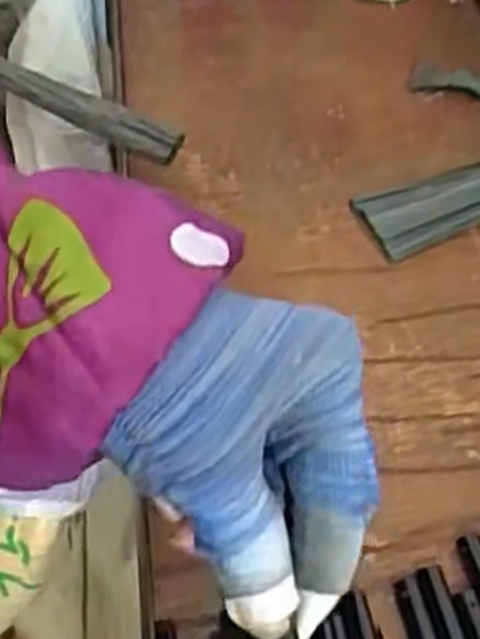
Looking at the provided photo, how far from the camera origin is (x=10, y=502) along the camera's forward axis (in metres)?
0.464

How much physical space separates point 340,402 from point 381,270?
0.175m

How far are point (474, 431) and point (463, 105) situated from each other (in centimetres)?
19.1

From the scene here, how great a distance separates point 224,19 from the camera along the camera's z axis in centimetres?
52.3

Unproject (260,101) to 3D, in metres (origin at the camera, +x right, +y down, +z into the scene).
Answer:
(0.010, -0.107, 0.491)

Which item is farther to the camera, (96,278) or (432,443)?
(432,443)

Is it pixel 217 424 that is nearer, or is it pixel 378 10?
pixel 217 424

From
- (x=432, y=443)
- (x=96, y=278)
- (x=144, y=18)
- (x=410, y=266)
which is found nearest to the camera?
(x=96, y=278)

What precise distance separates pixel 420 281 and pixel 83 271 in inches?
8.50

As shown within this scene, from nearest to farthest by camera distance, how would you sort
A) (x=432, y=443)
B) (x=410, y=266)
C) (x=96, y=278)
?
(x=96, y=278) → (x=432, y=443) → (x=410, y=266)

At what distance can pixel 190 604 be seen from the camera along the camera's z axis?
0.323 m

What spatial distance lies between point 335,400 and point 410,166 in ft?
0.756

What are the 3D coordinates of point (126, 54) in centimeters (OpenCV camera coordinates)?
(-6.0, -13.7, 51.5)

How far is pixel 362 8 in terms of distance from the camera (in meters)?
0.552

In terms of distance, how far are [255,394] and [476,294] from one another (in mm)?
199

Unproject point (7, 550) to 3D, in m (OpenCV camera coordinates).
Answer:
(-0.130, 0.129, 0.522)

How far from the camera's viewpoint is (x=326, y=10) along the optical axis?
0.536 m

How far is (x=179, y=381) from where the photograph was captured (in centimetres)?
24.5

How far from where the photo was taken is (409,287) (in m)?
0.423

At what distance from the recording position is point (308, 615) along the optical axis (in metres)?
0.266

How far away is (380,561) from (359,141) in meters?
0.217

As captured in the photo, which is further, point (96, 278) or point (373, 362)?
point (373, 362)

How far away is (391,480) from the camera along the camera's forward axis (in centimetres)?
35.9
